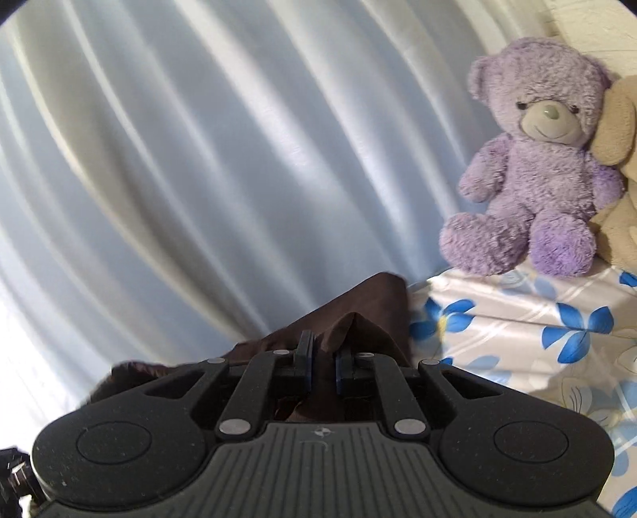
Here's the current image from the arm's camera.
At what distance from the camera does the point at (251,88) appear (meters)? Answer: 0.457 meters
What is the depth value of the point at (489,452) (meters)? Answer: 0.043 meters
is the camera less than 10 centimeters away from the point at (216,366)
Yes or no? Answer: yes
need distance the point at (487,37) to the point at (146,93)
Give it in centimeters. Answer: 66.5 centimeters
